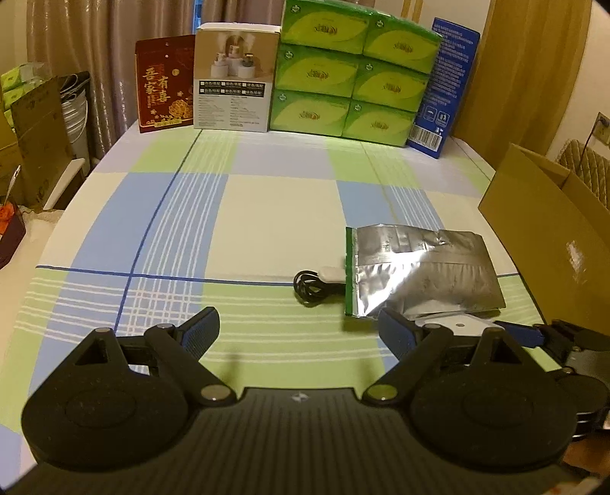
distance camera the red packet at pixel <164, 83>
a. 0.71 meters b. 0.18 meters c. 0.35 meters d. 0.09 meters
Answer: c
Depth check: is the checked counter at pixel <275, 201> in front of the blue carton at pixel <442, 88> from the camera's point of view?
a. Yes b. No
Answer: a
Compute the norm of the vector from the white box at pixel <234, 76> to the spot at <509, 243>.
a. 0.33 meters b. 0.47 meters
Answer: b
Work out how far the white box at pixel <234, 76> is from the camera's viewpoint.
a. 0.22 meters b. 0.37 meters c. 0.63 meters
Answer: b
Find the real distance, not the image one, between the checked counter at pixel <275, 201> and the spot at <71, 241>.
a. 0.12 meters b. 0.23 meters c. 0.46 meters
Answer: b
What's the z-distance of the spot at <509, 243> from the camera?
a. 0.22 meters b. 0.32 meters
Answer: b
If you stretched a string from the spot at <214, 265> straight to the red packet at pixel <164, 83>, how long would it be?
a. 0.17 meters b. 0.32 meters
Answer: b
